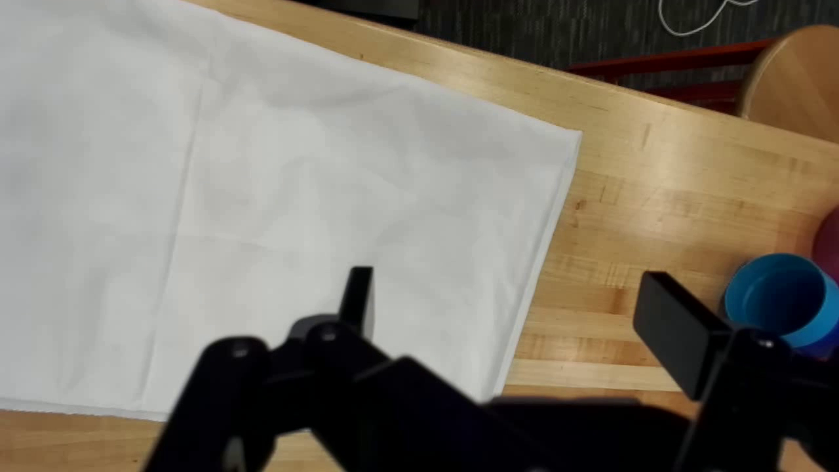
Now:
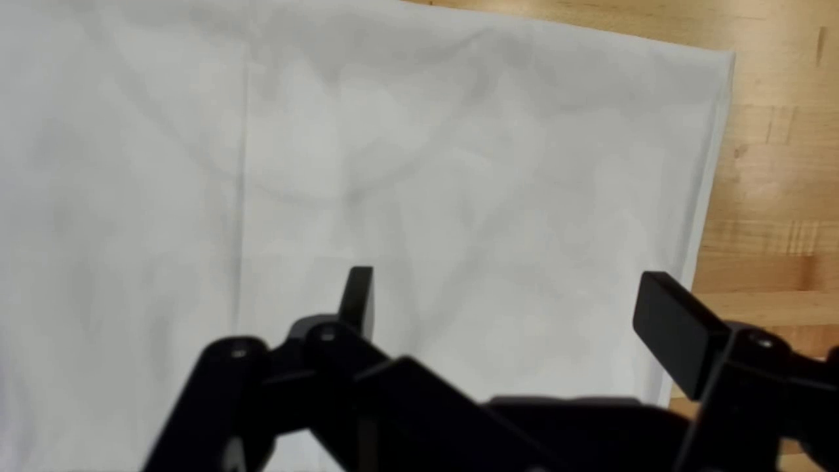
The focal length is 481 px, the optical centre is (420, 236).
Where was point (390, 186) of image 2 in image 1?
[311, 194]
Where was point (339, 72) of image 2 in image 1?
[281, 99]
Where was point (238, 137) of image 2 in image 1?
[189, 138]
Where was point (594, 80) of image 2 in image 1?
[479, 137]
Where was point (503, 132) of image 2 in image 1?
[405, 165]
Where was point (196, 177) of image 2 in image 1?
[148, 165]
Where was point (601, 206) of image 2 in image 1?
[472, 232]
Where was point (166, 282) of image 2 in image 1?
[108, 248]
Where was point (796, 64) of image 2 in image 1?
[626, 147]
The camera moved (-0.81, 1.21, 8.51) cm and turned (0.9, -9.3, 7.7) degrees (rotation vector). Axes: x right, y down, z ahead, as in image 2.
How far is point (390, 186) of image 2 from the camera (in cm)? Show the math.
Same point in image 1: (311, 194)
Lens distortion: small
Corrected for the turn = (311, 194) rotated by (-0.9, 9.3, -7.7) degrees = (387, 212)
Shift in y = 212 − 186 = 26 px
Pixels from centre = 212 − 236 = -24 px
Depth = (focal length × move down − pixels from centre × move ahead) ÷ shift = (481 × 1.21 − (-24) × 8.51) ÷ 26 = (582.01 − (-204.24)) ÷ 26 = 786.25 ÷ 26 = 30.2 cm
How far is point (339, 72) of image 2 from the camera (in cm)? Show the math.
Same point in image 1: (281, 99)
Lens distortion: small
Corrected for the turn = (281, 99) rotated by (-0.9, 9.3, -7.7) degrees = (347, 126)
Shift in y = 126 − 72 = 54 px
Pixels from centre = 126 − 236 = -110 px
Depth = (focal length × move down − pixels from centre × move ahead) ÷ shift = (481 × 1.21 − (-110) × 8.51) ÷ 54 = (582.01 − (-936.1)) ÷ 54 = 1518.11 ÷ 54 = 28.1 cm
